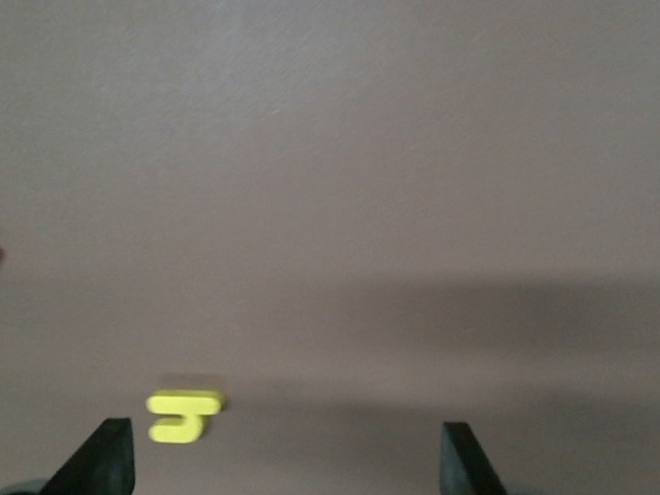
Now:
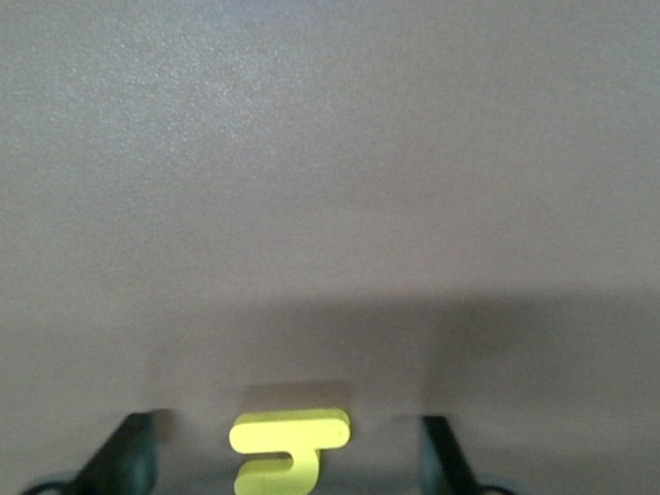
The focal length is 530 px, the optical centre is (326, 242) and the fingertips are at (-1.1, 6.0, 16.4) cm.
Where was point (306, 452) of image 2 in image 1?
[192, 415]
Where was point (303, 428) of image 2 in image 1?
[192, 400]
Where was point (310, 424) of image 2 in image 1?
[196, 398]
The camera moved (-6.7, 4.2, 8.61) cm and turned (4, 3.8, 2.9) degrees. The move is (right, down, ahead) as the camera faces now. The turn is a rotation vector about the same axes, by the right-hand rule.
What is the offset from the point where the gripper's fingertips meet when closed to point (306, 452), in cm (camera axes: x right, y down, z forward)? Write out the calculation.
Same point in image 1: (192, 415)
Lens distortion: small
Corrected for the turn = (192, 415) rotated by (-4, -3.8, -2.9) degrees = (160, 469)
Shift in x = 160 - 306 = -146 px
Pixels from centre = 160 - 326 = -166 px
Depth = (focal length × move right - pixels from centre × move ahead) / shift = (530 × (-6.7) - (-166) × 8.61) / (-146) = (-3551 - (-1429.26)) / (-146) = -2121.74 / (-146) = 14.5 cm
Right of the camera = (x - centre x) × depth / focal length = (306 - 326) × 14.5 / 530 = -0.5 cm
Down from the camera = (y - centre y) × depth / focal length = (452 - 242) × 14.5 / 530 = 5.7 cm
Offset = (right, down, depth) - fingertips = (-0.5, 5.7, 14.5) - (-1.1, 6.0, 16.4) = (0.6, -0.3, -1.9) cm
Between the fingers? yes
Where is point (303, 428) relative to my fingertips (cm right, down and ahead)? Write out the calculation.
Same point in image 1: (192, 400)
Lens distortion: small
Corrected for the turn = (192, 400) rotated by (-4, -3.8, -2.9) degrees = (160, 453)
Shift in x = 160 - 303 = -143 px
Pixels from centre = 160 - 326 = -166 px
Depth = (focal length × move right - pixels from centre × move ahead) / shift = (530 × (-6.7) - (-166) × 8.61) / (-143) = (-3551 - (-1429.26)) / (-143) = -2121.74 / (-143) = 14.8 cm
Right of the camera = (x - centre x) × depth / focal length = (303 - 326) × 14.8 / 530 = -0.6 cm
Down from the camera = (y - centre y) × depth / focal length = (428 - 242) × 14.8 / 530 = 5.2 cm
Offset = (right, down, depth) - fingertips = (-0.6, 5.2, 14.8) - (-1.1, 6.0, 16.4) = (0.5, -0.8, -1.6) cm
Between the fingers? yes
